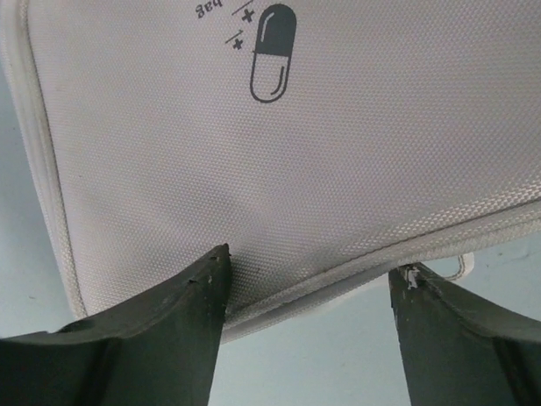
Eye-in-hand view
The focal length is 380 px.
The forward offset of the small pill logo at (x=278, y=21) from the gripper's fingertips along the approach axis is 0.068 m.
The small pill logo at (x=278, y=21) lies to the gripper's left.
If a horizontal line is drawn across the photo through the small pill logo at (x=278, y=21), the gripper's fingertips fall below it.
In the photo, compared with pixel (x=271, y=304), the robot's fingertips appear higher.
